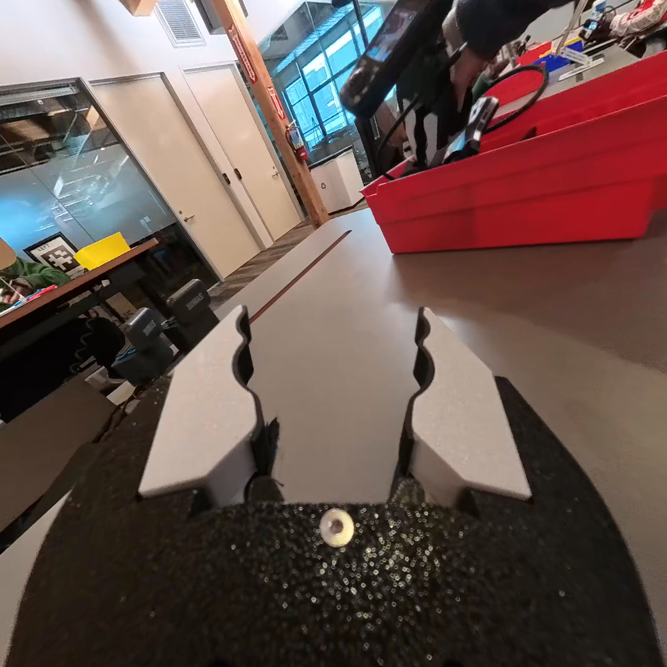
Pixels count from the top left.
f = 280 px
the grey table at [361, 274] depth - 421 millimeters
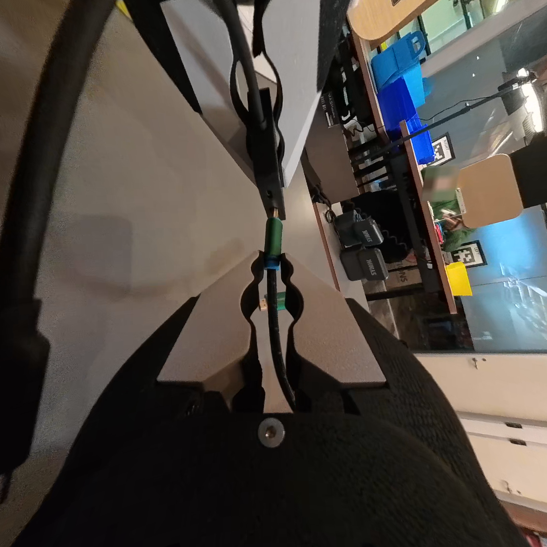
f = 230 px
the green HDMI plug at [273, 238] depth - 142 millimeters
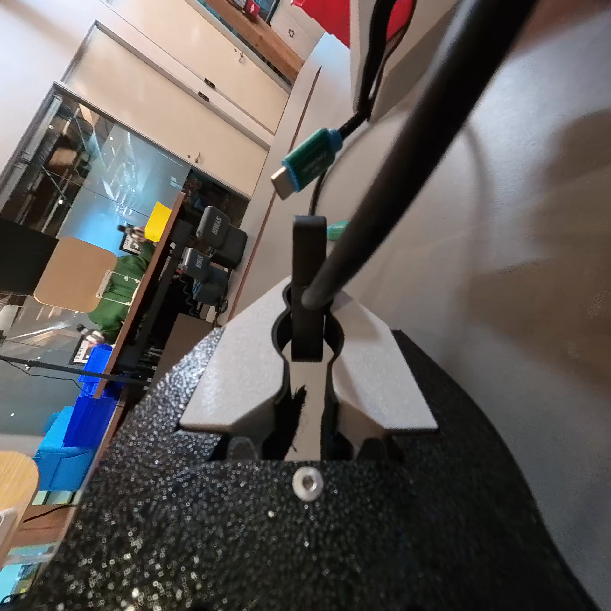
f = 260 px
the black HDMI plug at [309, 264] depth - 99 millimeters
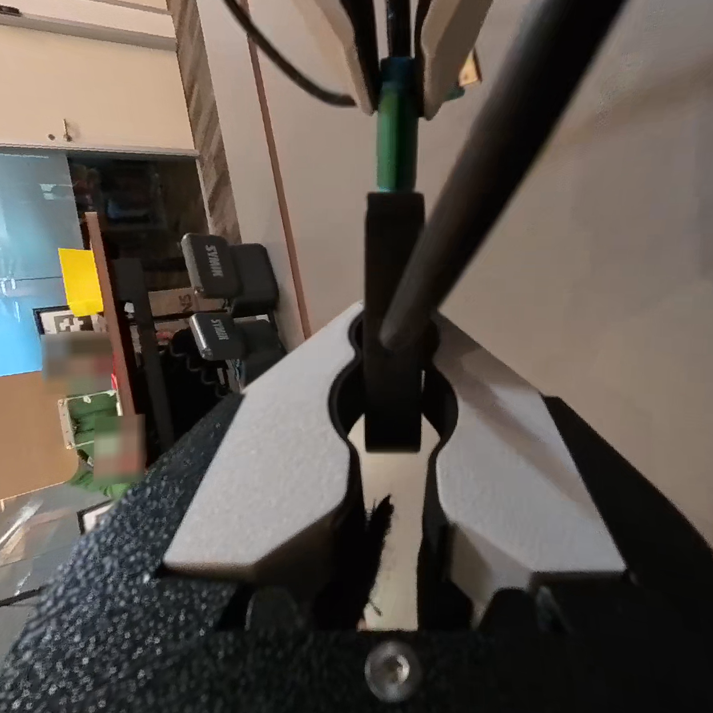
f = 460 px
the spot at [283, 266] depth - 489 millimeters
